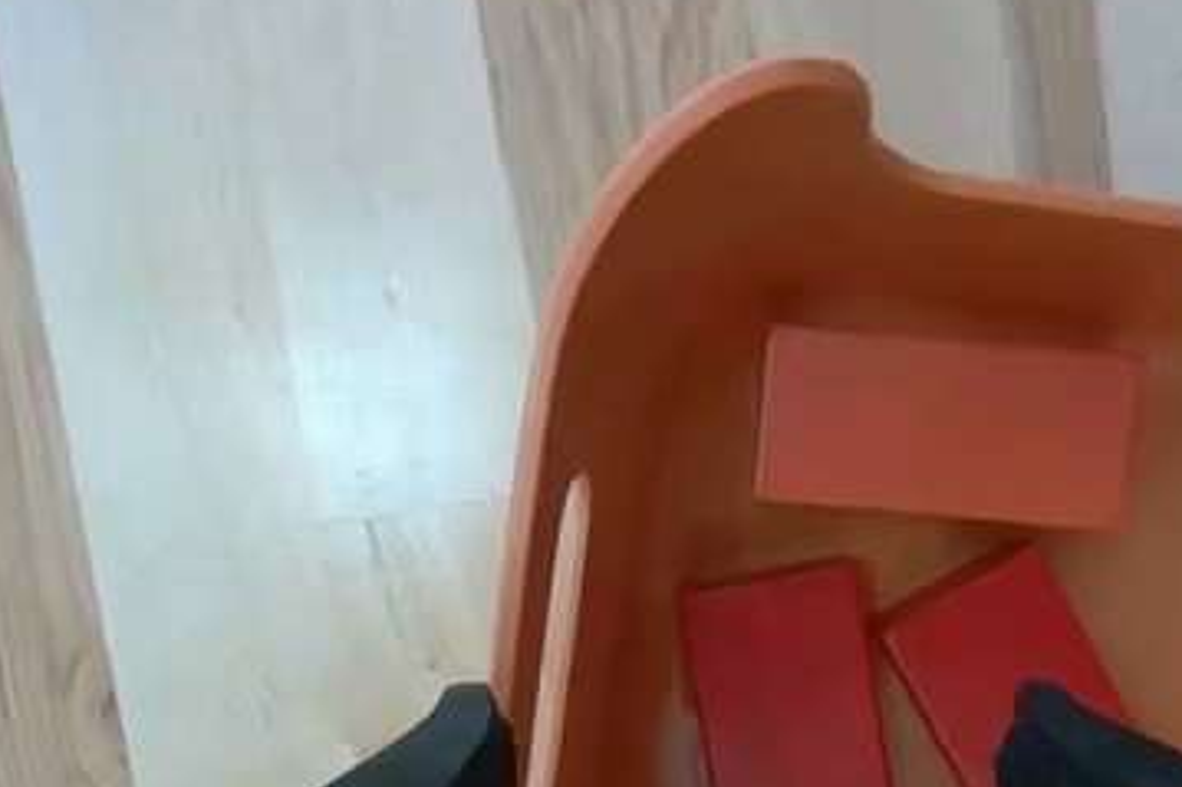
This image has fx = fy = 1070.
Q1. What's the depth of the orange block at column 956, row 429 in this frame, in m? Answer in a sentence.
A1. The orange block at column 956, row 429 is at a depth of 0.179 m.

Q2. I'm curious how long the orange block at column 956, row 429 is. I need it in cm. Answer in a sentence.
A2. Tip to tip, the orange block at column 956, row 429 measures about 6.3 cm.

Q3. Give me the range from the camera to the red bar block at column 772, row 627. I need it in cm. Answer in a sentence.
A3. In this image, the depth of the red bar block at column 772, row 627 is roughly 18.7 cm.

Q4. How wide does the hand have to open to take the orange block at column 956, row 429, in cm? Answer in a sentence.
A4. The orange block at column 956, row 429 is roughly 2.9 cm across.

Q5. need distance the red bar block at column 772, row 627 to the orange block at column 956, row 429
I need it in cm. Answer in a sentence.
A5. The distance from the red bar block at column 772, row 627 to the orange block at column 956, row 429 is 4.6 cm.

